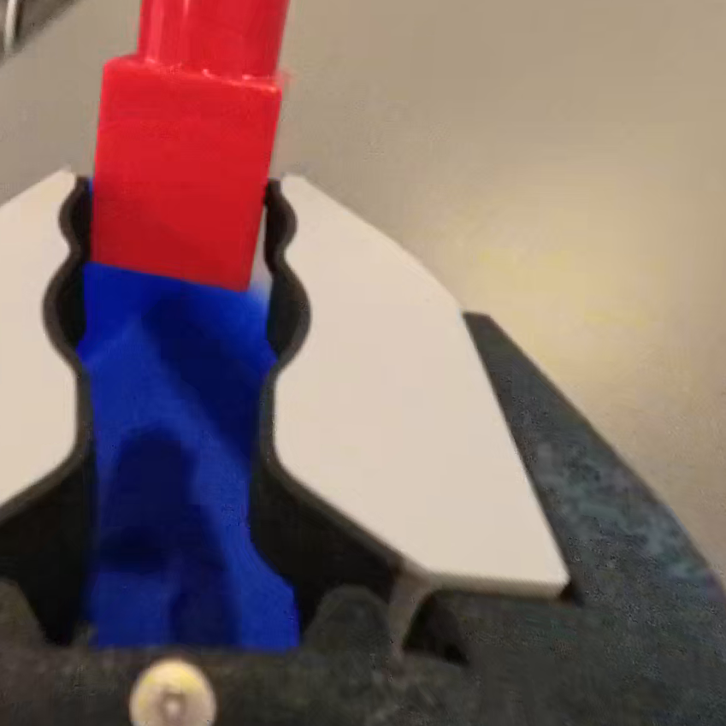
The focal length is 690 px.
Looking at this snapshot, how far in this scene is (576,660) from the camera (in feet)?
0.225

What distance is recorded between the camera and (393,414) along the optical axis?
0.084m

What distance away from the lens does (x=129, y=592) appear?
29.8 cm

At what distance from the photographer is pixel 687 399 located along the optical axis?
32.6 cm

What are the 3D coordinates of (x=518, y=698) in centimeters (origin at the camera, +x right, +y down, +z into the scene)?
(1.0, 2.4, 6.1)

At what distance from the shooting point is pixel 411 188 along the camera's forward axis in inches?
13.46

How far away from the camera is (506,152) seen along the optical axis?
0.346 m

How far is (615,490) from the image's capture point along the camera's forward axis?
0.083 metres

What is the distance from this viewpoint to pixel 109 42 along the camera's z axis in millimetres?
355

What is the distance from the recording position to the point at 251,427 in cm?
31.4

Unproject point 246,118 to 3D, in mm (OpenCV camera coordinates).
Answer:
(-20, -42, 112)

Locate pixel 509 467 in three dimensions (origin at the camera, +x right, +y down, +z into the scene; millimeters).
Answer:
(14, 10, 82)
